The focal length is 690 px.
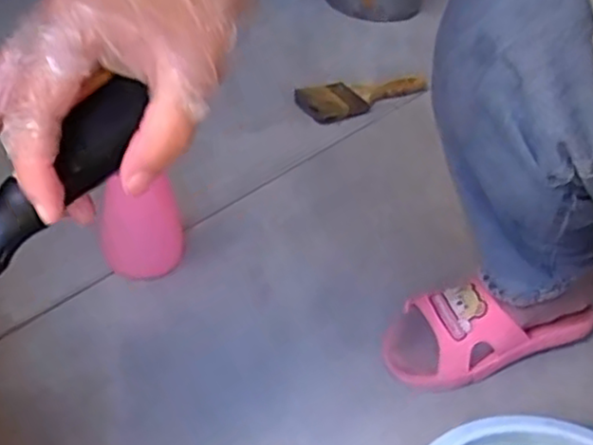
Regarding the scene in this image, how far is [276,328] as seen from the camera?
677 mm

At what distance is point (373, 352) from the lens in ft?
2.193

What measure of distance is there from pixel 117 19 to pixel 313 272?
19.89 inches

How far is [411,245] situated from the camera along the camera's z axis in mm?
767

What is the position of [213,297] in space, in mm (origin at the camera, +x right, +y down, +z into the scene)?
(-82, 75, 693)

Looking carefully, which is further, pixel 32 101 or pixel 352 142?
pixel 352 142

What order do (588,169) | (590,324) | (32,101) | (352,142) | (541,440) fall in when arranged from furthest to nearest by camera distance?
(352,142) > (590,324) > (541,440) > (588,169) > (32,101)

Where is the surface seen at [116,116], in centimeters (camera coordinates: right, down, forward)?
(-7.1, -4.2, 27.2)

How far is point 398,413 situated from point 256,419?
12.9cm

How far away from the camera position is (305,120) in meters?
1.055

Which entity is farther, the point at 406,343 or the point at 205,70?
the point at 406,343

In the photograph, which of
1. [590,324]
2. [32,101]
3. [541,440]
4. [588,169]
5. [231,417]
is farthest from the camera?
[590,324]

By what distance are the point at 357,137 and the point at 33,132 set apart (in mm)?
780

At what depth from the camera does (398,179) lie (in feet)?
2.838

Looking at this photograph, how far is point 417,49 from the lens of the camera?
4.118 ft

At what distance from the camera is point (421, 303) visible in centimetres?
68.4

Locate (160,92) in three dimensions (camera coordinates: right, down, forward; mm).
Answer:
(-51, -49, 264)

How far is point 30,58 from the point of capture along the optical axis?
24.8cm

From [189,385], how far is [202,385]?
1.2cm

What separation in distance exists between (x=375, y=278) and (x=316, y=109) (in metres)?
0.367

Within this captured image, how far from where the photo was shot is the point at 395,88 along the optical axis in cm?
109.8

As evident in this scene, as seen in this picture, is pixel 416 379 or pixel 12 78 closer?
pixel 12 78

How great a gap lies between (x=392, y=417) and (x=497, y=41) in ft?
1.238
